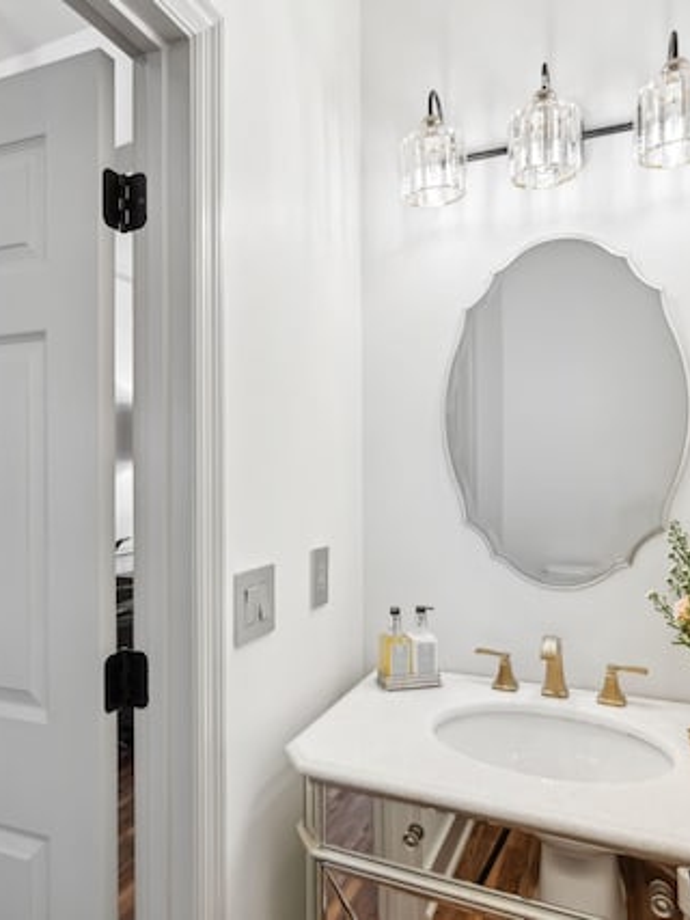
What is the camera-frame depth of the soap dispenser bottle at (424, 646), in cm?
147.1
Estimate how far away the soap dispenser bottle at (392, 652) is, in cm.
146.4
